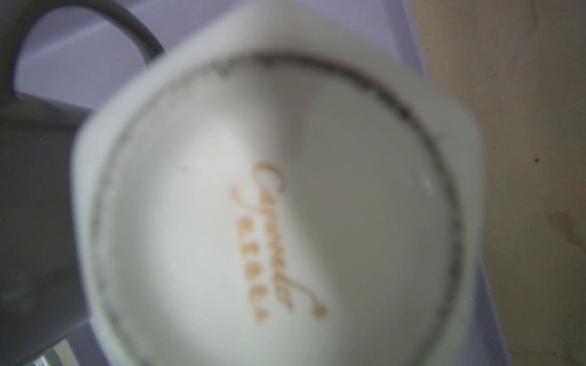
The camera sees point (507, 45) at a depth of 13.3 cm.
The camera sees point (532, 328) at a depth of 15.2 cm.
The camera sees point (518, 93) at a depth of 13.6 cm.
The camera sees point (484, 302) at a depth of 14.7 cm.
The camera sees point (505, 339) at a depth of 15.2 cm.
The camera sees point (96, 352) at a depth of 14.8 cm.
